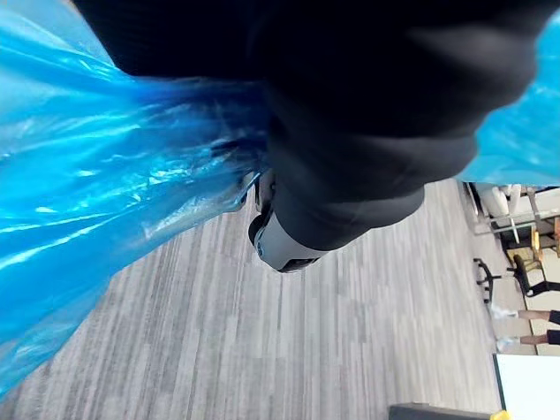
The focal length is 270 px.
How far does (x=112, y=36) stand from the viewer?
0.274ft

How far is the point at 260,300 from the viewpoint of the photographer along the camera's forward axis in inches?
33.90

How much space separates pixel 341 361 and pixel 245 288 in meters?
0.565

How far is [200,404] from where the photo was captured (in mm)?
655

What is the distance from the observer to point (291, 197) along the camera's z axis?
90mm

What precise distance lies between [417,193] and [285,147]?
0.140ft

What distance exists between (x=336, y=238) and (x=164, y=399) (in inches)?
28.11

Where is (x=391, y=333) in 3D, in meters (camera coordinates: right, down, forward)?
(0.609, 0.675, 1.417)

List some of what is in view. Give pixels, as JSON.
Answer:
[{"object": "blue plastic bag", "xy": [102, 194]}]

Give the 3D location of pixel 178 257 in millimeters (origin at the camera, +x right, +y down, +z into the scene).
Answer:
(-267, 127, 706)

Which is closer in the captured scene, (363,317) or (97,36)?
(97,36)

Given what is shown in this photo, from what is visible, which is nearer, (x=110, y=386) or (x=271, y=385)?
(x=110, y=386)

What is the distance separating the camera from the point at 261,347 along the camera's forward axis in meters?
0.820

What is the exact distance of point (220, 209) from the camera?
113 mm

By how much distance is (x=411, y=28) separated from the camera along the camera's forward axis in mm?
43

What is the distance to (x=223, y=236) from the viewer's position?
82.7 cm

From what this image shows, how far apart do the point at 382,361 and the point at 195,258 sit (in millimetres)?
1097

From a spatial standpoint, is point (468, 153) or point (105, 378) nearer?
point (468, 153)
